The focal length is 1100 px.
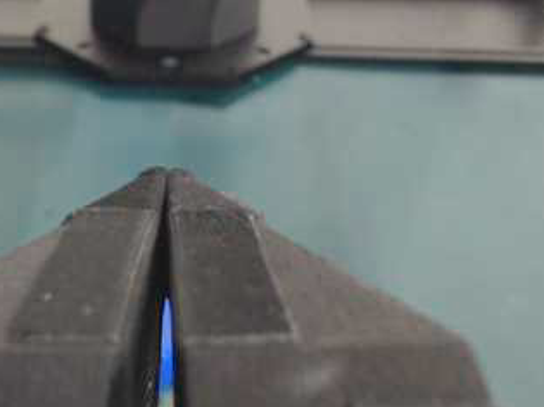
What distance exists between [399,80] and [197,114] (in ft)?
0.548

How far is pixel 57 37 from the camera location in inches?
32.88

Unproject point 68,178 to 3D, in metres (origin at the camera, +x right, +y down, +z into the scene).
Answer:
(-0.132, -0.016, 0.706)

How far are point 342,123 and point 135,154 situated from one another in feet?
0.503

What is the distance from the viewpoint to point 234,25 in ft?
2.701

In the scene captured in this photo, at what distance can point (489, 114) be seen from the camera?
810mm

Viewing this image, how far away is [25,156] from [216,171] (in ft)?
0.426

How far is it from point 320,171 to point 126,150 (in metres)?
0.131

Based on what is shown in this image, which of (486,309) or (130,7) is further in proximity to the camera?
(130,7)

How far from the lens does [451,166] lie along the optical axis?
2.441 feet

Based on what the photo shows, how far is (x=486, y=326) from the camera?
1.971ft

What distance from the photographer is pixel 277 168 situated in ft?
2.397

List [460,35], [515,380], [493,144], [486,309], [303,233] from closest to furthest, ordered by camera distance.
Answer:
[515,380] < [486,309] < [303,233] < [493,144] < [460,35]

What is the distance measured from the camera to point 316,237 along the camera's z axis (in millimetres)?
663

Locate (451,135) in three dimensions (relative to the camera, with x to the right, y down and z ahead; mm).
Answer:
(126, -48, 781)

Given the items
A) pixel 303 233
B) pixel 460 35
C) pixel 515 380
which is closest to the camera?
pixel 515 380

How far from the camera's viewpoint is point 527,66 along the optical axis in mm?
872

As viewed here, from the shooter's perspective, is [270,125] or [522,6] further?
[522,6]

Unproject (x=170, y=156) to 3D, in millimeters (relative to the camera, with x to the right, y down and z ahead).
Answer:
(-68, -32, 737)

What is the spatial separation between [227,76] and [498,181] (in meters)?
0.212

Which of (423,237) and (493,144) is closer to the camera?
(423,237)

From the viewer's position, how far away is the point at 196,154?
74.2 cm

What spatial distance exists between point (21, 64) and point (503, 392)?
1.541 feet
